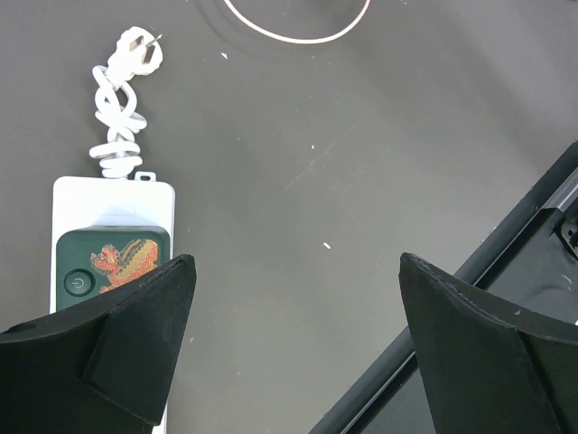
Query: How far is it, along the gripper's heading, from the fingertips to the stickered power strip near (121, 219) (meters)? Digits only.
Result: 0.077
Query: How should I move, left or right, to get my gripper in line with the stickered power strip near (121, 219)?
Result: left
